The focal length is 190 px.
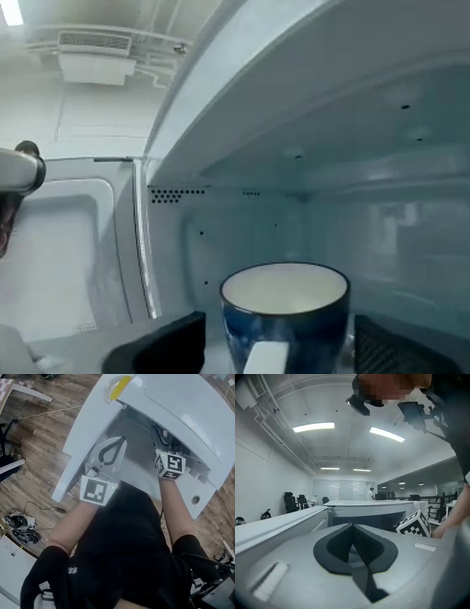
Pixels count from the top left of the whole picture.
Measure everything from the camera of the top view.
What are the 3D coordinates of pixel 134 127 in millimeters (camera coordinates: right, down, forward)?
(-1547, -933, 2865)

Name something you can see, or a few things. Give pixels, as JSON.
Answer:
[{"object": "blue cup", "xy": [283, 336]}]

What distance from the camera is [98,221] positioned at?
188mm

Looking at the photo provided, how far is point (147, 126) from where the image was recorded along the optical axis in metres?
2.963

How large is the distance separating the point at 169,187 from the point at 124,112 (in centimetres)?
328.5

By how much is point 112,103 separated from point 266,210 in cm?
339.8

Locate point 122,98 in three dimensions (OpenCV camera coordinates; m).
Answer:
(-1.767, -1.406, 2.821)

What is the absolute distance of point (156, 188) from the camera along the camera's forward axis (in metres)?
0.211

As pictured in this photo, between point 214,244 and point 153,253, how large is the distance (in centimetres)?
8.0

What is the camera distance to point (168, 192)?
8.58 inches

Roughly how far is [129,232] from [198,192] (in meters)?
0.092

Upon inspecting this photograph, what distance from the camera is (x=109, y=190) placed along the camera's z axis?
0.639 ft

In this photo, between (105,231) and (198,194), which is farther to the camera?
(198,194)

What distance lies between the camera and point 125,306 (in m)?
0.184

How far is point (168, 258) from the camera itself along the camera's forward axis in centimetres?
21.1

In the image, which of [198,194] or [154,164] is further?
[198,194]

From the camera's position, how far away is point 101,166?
193 mm

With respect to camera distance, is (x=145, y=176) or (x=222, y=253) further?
(x=222, y=253)
